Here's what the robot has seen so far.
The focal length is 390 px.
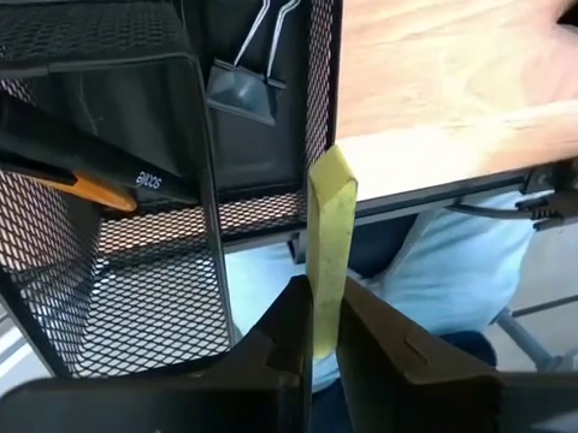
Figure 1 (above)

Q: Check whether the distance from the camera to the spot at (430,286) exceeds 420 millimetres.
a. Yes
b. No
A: a. Yes
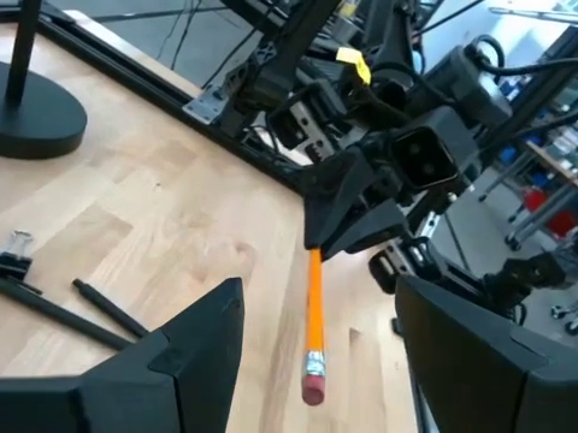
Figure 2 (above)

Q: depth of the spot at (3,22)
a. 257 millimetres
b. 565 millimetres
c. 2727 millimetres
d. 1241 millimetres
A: b. 565 millimetres
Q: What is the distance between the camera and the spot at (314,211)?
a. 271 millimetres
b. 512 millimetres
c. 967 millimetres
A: a. 271 millimetres
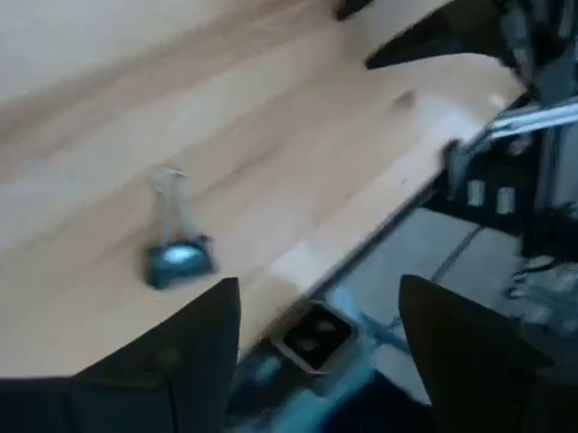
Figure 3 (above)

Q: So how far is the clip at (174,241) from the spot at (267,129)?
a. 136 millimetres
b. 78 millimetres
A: b. 78 millimetres
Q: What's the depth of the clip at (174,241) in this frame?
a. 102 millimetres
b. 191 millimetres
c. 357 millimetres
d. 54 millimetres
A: b. 191 millimetres
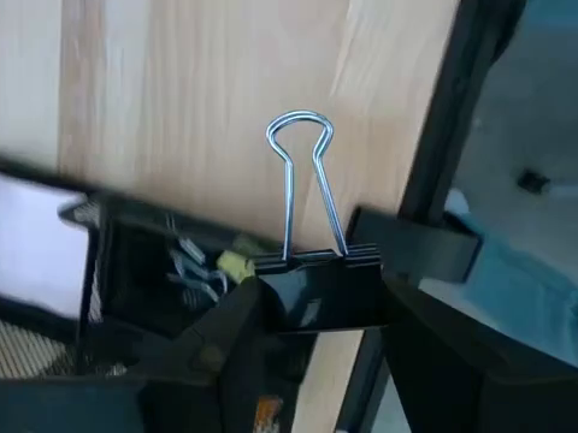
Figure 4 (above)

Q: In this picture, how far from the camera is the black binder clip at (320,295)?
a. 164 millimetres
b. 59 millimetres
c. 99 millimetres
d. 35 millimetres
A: c. 99 millimetres
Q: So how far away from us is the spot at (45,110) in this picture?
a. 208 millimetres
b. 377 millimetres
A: a. 208 millimetres
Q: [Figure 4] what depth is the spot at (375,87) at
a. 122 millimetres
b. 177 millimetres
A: b. 177 millimetres
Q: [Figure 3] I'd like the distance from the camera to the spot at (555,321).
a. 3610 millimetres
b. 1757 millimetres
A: a. 3610 millimetres
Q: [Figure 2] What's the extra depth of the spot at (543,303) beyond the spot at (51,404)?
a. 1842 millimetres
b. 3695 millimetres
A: b. 3695 millimetres
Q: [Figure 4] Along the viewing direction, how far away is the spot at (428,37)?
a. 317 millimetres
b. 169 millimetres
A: b. 169 millimetres
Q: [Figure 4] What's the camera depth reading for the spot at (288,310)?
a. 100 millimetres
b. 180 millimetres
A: a. 100 millimetres
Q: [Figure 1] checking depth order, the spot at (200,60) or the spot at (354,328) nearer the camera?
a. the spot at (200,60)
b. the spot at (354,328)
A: b. the spot at (354,328)
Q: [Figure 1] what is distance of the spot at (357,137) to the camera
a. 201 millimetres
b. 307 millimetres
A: a. 201 millimetres
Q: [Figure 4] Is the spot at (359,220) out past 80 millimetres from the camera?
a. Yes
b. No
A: a. Yes
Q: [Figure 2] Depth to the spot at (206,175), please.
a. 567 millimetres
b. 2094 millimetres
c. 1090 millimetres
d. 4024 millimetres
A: a. 567 millimetres
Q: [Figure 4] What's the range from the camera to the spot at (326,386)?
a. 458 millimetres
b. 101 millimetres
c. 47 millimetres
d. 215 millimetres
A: d. 215 millimetres
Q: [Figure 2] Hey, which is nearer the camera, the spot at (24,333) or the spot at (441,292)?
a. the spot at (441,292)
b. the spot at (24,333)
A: a. the spot at (441,292)
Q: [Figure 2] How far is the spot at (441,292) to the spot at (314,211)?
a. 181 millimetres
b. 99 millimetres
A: a. 181 millimetres
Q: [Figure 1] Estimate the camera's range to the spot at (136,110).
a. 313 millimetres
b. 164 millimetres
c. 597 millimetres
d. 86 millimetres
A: b. 164 millimetres
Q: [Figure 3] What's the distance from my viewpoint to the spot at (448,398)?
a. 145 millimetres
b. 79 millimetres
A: b. 79 millimetres
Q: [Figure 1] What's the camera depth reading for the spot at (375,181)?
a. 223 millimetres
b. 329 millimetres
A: a. 223 millimetres
